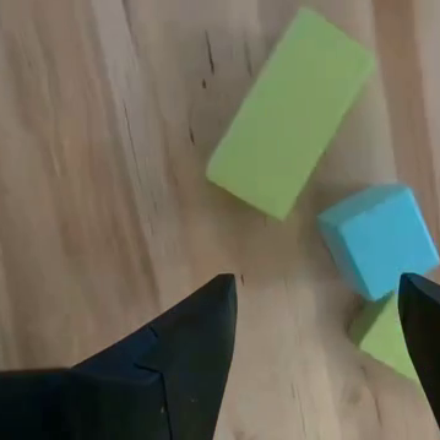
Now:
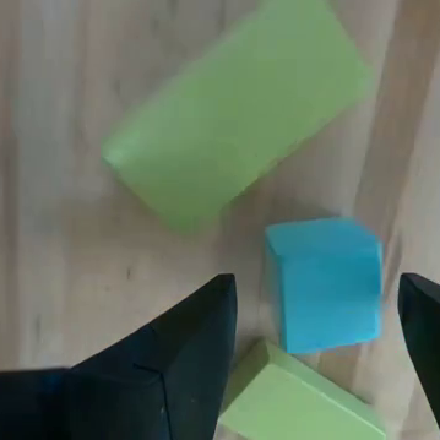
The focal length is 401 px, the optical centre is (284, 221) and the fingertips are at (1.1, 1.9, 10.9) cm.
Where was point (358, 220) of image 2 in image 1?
[401, 180]
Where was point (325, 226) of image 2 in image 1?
[371, 193]
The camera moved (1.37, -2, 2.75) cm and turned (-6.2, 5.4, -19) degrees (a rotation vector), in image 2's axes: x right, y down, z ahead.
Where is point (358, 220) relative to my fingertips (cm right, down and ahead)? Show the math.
In image 1: (401, 180)
Lens distortion: small
Without the rotation = (401, 180) rotated by (6.2, -5.4, 19) degrees = (377, 172)
Disparity in y = 172 − 220 = -48 px
Pixels from centre = 172 − 221 = -49 px
Depth = (focal length × move down − pixels from centre × move ahead) ÷ disparity = (401 × (-2) − (-49) × 2.75) ÷ (-48) = (-802 − (-134.75)) ÷ (-48) = -667.25 ÷ (-48) = 13.9 cm
Right of the camera = (x − centre x) × depth ÷ focal length = (358 − 284) × 13.9 ÷ 401 = 2.6 cm
Down from the camera = (y − centre y) × depth ÷ focal length = (220 − 221) × 13.9 ÷ 401 = 0.0 cm
From the fingertips = (right, down, depth) − fingertips = (2.6, 0.0, 13.9) − (1.1, 1.9, 10.9) = (1.5, -1.9, 3.0) cm
Between the fingers? no
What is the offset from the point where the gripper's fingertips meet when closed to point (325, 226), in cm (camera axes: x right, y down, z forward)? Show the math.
In image 1: (371, 193)
Lens distortion: small
Without the rotation = (371, 193) rotated by (6.2, -5.4, 19) degrees = (345, 174)
Disparity in y = 174 − 226 = -52 px
Pixels from centre = 174 − 221 = -47 px
Depth = (focal length × move down − pixels from centre × move ahead) ÷ disparity = (401 × (-2) − (-47) × 2.75) ÷ (-52) = (-802 − (-129.25)) ÷ (-52) = -672.75 ÷ (-52) = 12.9 cm
Right of the camera = (x − centre x) × depth ÷ focal length = (325 − 284) × 12.9 ÷ 401 = 1.3 cm
Down from the camera = (y − centre y) × depth ÷ focal length = (226 − 221) × 12.9 ÷ 401 = 0.2 cm
From the fingertips = (right, down, depth) − fingertips = (1.3, 0.2, 12.9) − (1.1, 1.9, 10.9) = (0.2, -1.7, 2.0) cm
Between the fingers? no
